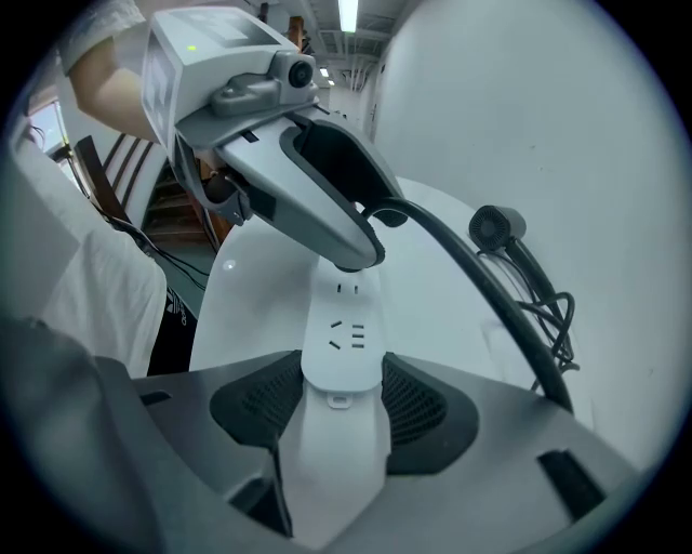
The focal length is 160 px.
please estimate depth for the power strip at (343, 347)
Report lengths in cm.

Maybe 9.4 centimetres.

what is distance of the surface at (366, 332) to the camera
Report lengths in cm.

Roughly 9.8 centimetres.

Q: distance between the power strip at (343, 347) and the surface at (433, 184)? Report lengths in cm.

90.5 centimetres

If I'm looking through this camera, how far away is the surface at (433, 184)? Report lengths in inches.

27.7 inches or so.

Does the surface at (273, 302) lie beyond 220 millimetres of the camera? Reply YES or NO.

NO.

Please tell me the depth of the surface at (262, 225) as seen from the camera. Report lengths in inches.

The camera is 8.4 inches from the surface at (262, 225).

